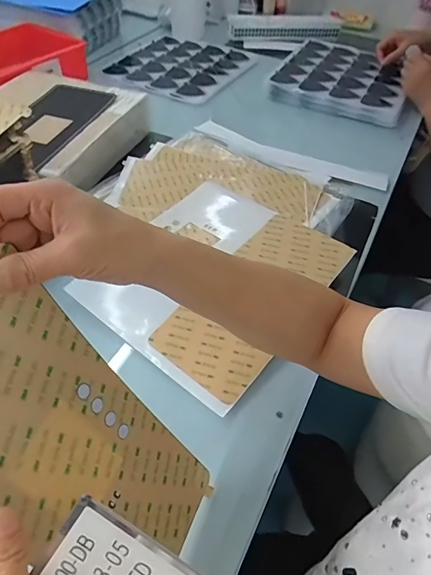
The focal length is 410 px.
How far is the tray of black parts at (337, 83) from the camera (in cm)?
97.4
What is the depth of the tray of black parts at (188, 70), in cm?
105.3
